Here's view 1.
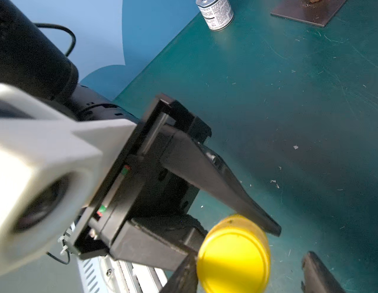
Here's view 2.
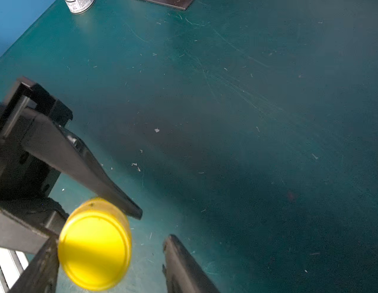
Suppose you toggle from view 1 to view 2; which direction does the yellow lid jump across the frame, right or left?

left

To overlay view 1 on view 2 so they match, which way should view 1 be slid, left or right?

left

